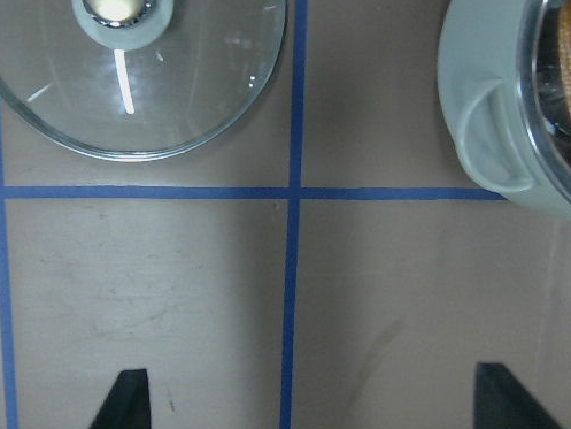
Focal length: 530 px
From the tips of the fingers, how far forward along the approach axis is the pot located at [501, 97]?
17.0 cm

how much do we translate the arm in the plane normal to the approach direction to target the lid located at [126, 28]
Left: 10.7 cm / up: 14.4 cm

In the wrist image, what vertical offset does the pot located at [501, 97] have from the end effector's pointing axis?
Up: 9.5 cm

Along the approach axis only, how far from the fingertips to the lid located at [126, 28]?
21.8 cm

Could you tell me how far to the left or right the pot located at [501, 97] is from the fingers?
Right: 12.9 cm

